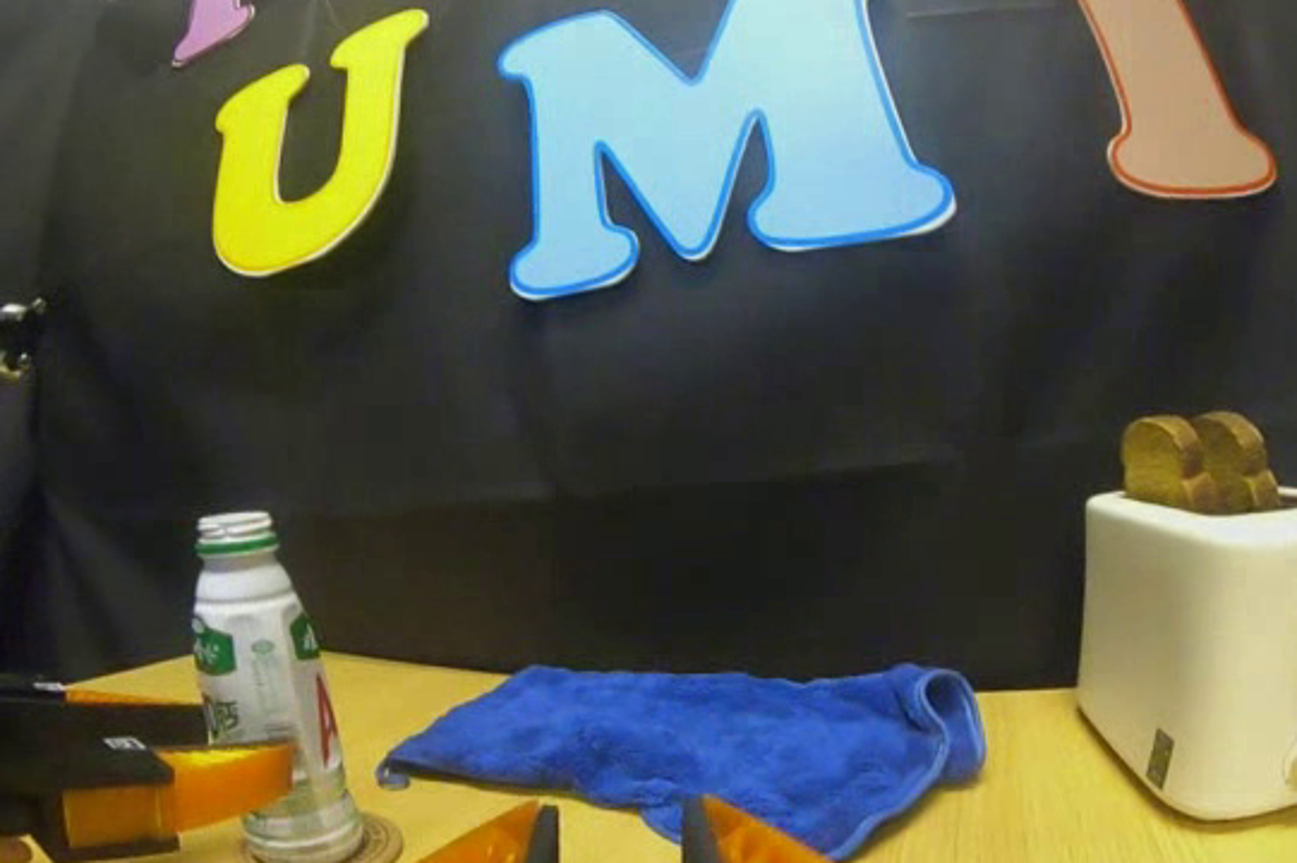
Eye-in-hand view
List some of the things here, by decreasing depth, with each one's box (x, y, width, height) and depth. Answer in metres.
- yellow letter U: [213, 10, 214, 266], 0.709 m
- blue towel: [374, 664, 611, 197], 0.378 m

